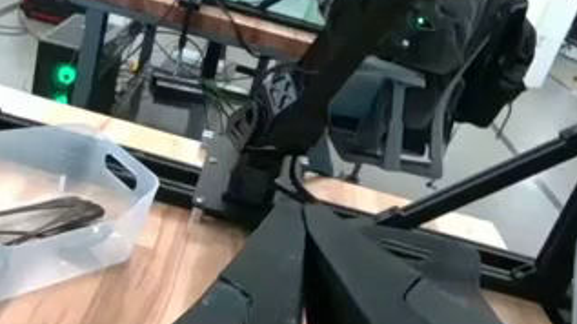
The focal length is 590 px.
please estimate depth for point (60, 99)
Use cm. about 210.0 cm
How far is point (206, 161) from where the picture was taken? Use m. about 0.730 m
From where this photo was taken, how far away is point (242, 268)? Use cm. about 7.8 cm
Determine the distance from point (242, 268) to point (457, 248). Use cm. about 60.8 cm
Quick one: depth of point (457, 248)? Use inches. about 25.6 in
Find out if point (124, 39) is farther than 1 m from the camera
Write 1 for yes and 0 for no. 1
